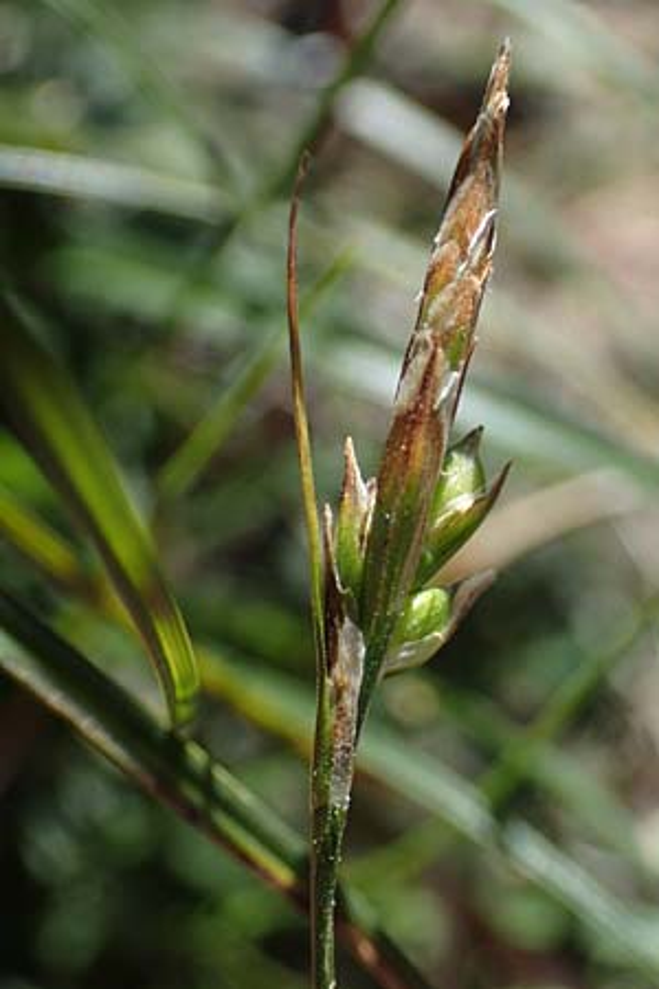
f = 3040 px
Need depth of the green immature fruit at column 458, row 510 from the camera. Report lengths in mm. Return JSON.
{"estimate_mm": 84}
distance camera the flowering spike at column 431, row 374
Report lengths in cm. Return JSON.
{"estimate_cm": 7.9}
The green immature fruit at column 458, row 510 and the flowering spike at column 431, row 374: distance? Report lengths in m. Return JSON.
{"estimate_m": 0.005}
